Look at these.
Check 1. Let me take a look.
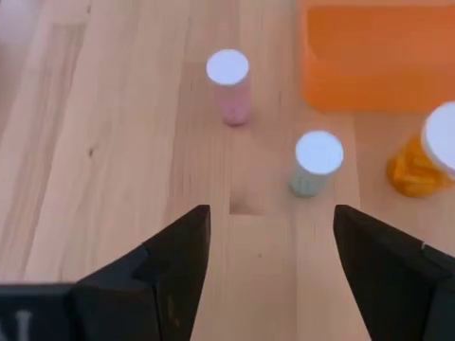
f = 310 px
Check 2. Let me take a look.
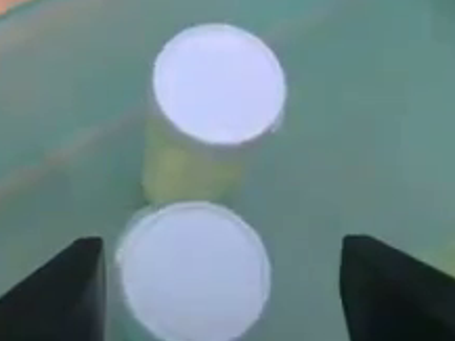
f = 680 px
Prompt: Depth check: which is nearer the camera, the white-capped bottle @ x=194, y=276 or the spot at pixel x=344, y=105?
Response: white-capped bottle @ x=194, y=276

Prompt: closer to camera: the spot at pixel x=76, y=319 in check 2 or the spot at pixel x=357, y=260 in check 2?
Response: spot at pixel x=76, y=319 in check 2

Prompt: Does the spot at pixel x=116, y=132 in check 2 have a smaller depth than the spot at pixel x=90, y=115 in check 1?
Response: yes

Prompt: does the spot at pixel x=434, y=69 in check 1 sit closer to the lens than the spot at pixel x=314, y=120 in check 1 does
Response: yes

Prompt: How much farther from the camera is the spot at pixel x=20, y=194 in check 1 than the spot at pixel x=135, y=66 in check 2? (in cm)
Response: 4

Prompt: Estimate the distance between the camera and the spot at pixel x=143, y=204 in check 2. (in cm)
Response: 18

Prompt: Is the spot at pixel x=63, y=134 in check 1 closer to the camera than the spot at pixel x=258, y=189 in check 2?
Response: no

